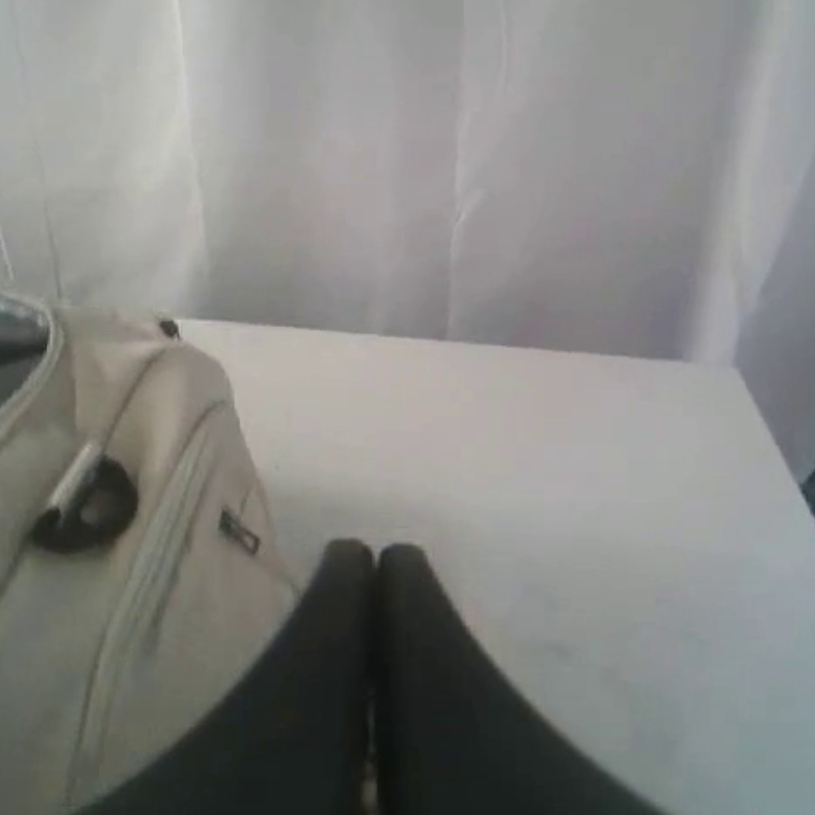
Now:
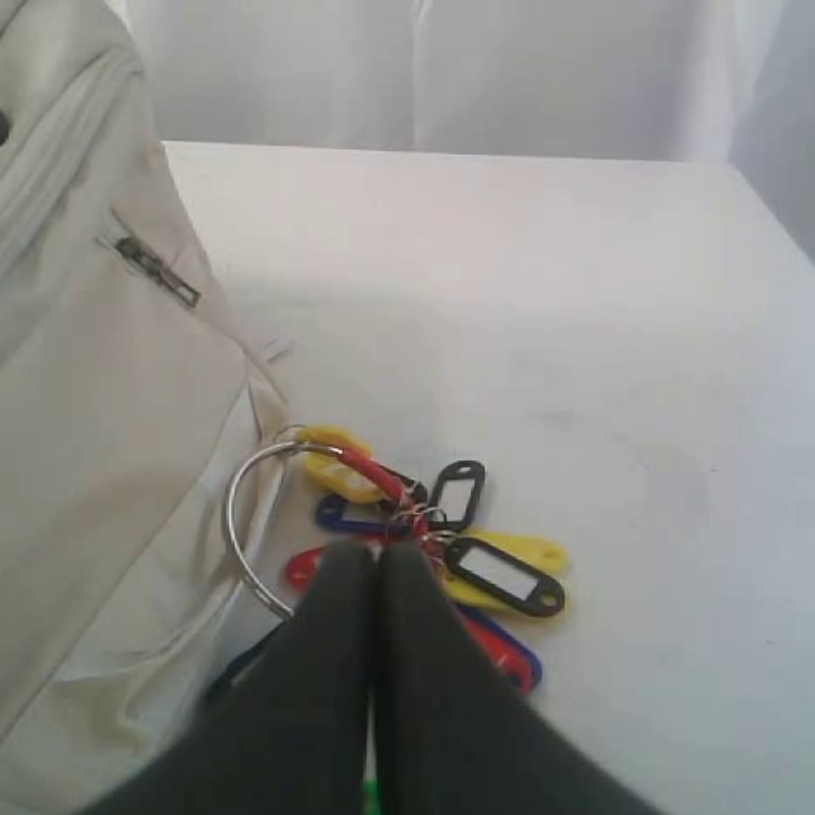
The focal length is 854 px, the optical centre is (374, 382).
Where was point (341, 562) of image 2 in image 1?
on the gripper
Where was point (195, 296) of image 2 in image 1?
[256, 542]
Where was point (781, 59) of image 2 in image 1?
[781, 274]
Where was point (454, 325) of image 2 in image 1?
[472, 544]
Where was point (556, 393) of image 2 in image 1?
[557, 626]
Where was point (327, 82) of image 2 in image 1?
[373, 269]
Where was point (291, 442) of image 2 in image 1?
hidden
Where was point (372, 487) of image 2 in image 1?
hidden
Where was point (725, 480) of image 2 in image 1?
[695, 731]
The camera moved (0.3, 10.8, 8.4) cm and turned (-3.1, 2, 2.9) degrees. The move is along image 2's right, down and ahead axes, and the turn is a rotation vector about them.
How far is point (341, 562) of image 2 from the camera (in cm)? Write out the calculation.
Match in image 1: it moves with the camera, so can't triangulate
Depth ~ 10.9 cm
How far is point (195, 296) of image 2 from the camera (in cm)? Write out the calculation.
Match in image 1: (256, 542)
Lens distortion: small
With the camera's turn undone = (256, 542) rotated by (3.1, -2, -2.9) degrees = (234, 502)
Parallax in y = 502 - 296 = 206 px
Pixels from centre = 502 - 382 = 120 px
Depth = (focal length * move down - pixels from centre * move ahead) / parallax = (854 * 10.8 - 120 * 8.4) / 206 = (9223.2 - 1008) / 206 = 8215.2 / 206 = 39.9 cm
